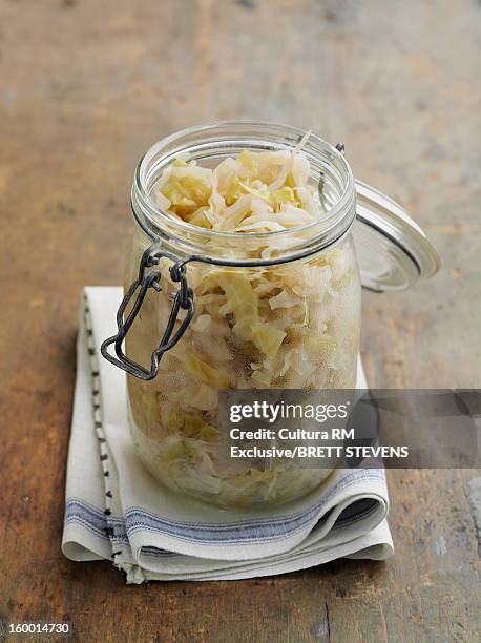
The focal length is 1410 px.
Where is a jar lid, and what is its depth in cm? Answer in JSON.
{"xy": [390, 243], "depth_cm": 69.1}
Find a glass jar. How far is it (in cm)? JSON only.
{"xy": [244, 311], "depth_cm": 60.0}
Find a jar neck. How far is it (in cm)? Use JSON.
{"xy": [250, 243], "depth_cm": 59.4}
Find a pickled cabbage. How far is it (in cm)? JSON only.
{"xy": [243, 326], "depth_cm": 60.2}
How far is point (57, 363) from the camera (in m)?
0.766
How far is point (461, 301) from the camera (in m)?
0.822
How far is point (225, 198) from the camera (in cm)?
62.6
